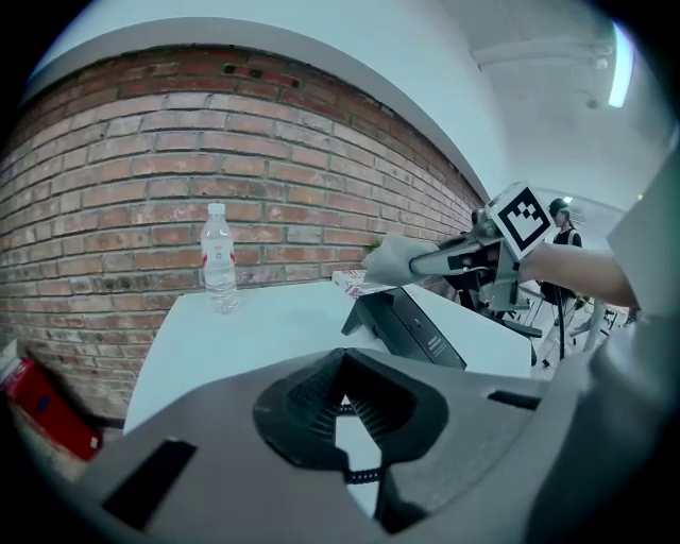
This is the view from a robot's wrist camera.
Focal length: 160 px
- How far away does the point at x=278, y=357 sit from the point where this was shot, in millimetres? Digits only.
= 231
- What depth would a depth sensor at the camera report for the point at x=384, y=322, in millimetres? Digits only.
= 230
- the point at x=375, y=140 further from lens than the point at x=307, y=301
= Yes
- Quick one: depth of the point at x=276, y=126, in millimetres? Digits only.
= 331
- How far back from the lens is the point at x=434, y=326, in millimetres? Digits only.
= 253
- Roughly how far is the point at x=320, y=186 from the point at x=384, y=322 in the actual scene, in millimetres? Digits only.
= 423
